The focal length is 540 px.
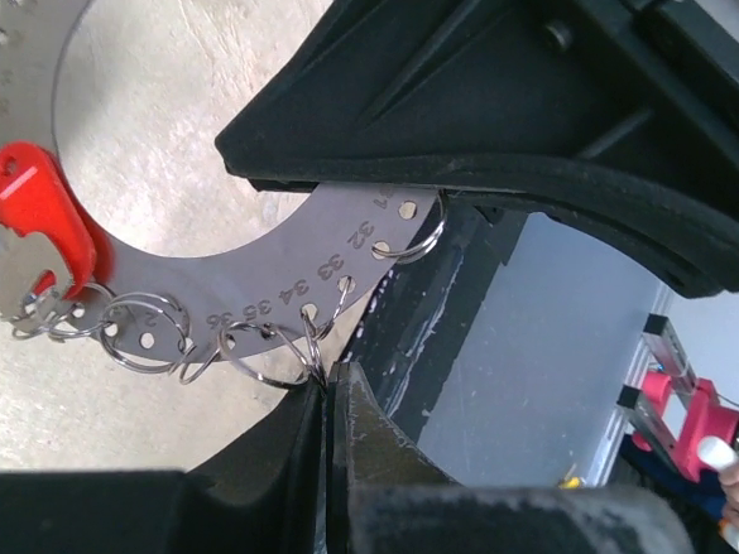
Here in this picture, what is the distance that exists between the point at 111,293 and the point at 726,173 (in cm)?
13.9

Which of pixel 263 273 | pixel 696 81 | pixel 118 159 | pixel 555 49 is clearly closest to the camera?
pixel 696 81

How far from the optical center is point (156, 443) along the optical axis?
27.8 cm

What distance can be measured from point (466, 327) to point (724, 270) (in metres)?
0.355

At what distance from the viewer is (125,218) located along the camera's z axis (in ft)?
0.816

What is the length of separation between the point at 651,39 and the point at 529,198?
0.041 meters

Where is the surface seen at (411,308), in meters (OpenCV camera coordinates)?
(0.031, 0.023, 0.401)

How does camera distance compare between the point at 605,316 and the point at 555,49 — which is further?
the point at 605,316

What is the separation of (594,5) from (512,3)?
0.021m

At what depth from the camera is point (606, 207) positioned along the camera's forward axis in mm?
106

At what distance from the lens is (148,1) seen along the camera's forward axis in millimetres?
239

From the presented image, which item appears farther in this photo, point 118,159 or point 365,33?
point 118,159

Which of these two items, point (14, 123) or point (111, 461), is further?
point (111, 461)

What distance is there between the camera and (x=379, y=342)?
38.4cm

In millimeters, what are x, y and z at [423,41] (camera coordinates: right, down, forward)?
(12, -52, 119)

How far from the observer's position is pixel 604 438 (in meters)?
0.735

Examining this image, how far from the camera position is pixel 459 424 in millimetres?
468

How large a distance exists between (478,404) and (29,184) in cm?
41.5

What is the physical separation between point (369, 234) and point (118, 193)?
16.5cm

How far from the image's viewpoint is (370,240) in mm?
129

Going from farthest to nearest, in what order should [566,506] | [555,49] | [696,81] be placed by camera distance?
[555,49] > [696,81] > [566,506]

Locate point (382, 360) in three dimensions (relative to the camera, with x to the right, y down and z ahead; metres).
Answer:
(0.009, 0.059, 0.388)

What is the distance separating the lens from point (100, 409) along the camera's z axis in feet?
0.837
